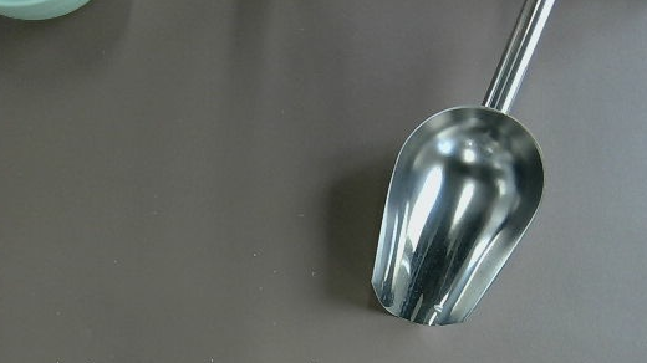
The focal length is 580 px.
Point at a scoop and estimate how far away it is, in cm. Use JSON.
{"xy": [468, 174], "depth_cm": 40.0}
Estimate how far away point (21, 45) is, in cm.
42.7
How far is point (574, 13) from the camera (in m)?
0.432
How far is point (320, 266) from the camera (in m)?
0.411
